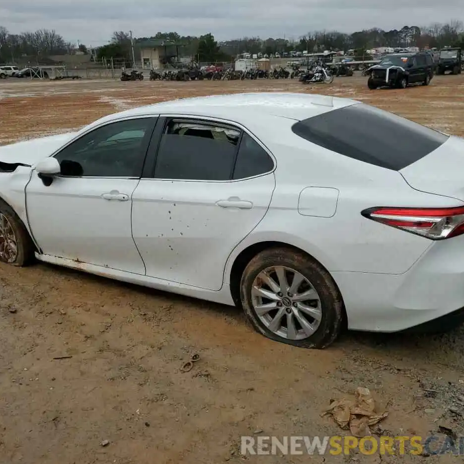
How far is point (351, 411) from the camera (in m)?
3.004
